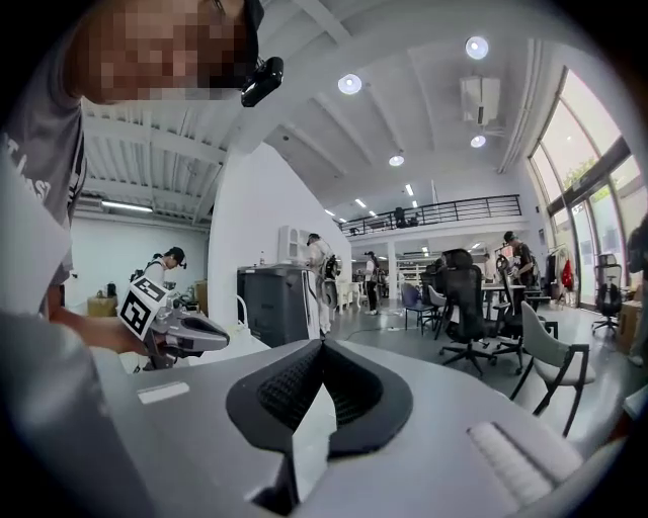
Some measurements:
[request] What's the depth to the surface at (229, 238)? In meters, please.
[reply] 1.33
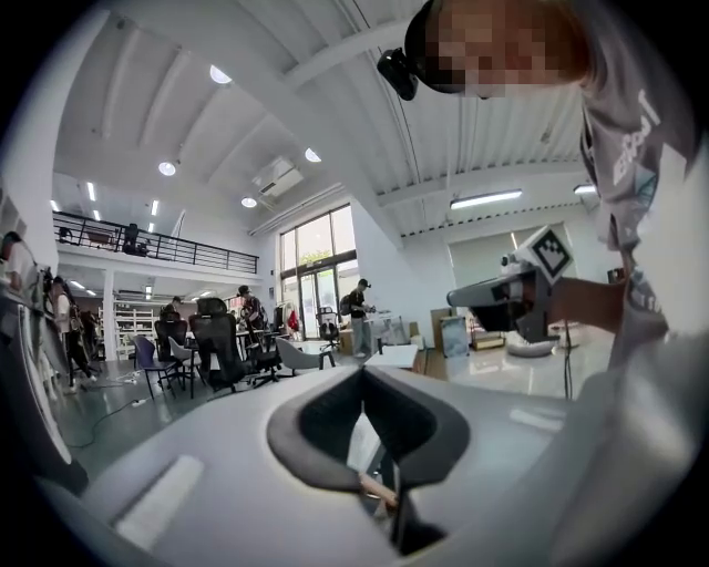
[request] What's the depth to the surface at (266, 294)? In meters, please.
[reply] 6.06
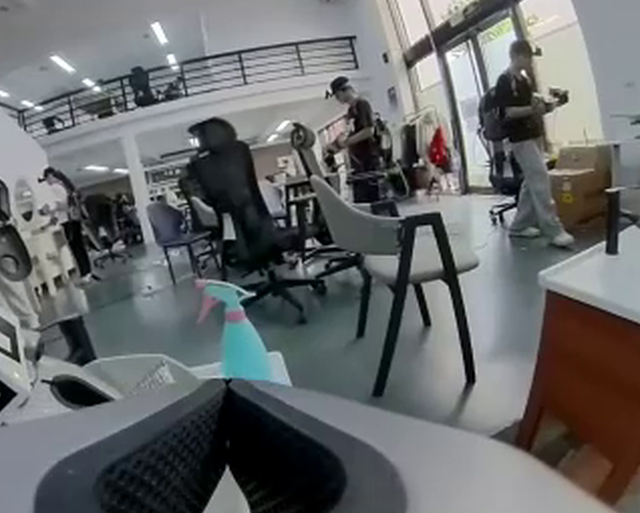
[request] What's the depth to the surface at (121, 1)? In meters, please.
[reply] 4.07
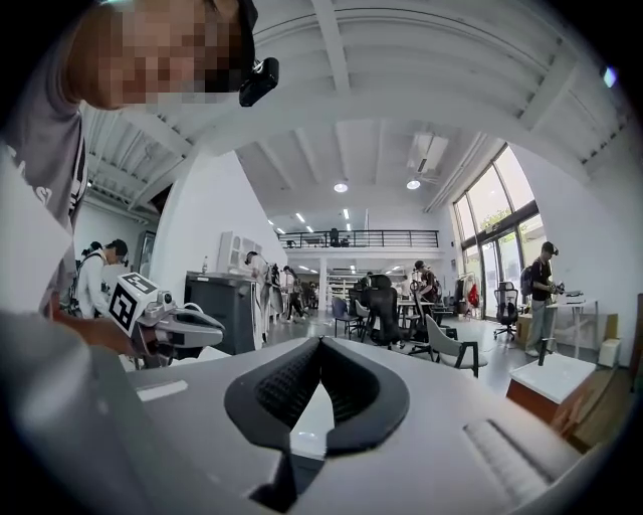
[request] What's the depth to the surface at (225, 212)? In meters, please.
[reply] 2.52
